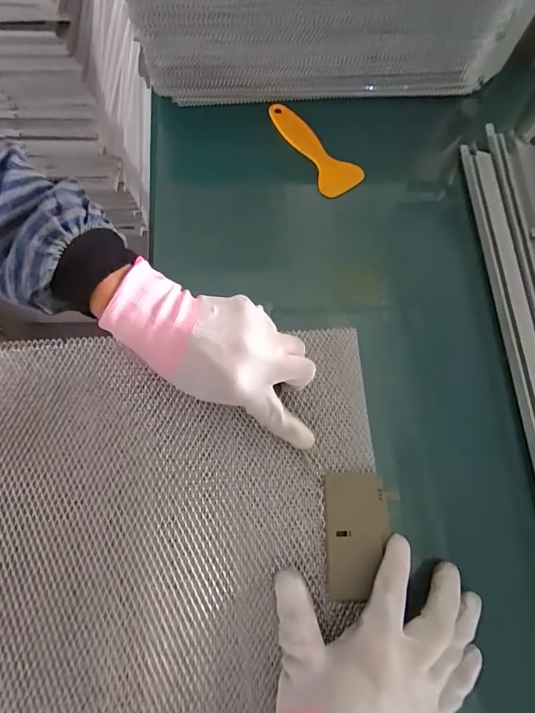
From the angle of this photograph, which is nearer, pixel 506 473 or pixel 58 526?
pixel 58 526

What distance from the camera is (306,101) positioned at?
431mm

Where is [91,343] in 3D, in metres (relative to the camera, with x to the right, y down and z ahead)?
(-0.147, -0.010, 0.327)

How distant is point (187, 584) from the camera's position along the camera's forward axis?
27.7cm

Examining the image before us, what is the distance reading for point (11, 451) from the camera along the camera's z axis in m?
0.307

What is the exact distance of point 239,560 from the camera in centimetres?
28.4

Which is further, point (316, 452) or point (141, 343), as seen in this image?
point (316, 452)

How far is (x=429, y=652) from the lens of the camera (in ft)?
0.794

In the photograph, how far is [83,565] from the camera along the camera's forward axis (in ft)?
0.921

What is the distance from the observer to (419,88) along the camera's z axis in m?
0.425

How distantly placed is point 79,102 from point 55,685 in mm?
607

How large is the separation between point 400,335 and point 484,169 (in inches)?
11.77

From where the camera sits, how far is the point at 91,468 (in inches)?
11.84

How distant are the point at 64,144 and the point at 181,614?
23.22 inches

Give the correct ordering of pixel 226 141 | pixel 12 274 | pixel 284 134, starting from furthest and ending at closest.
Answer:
pixel 226 141 → pixel 284 134 → pixel 12 274

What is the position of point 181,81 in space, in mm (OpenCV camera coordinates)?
(-87, -277, 396)

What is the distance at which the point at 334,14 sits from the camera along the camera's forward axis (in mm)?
344

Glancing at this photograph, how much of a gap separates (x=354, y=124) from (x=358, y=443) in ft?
1.227

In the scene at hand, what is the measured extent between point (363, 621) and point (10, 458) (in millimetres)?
282

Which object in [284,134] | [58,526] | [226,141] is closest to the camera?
[58,526]

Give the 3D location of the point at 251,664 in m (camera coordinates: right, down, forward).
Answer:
(-0.011, 0.207, 0.265)

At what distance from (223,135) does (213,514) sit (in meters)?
0.408
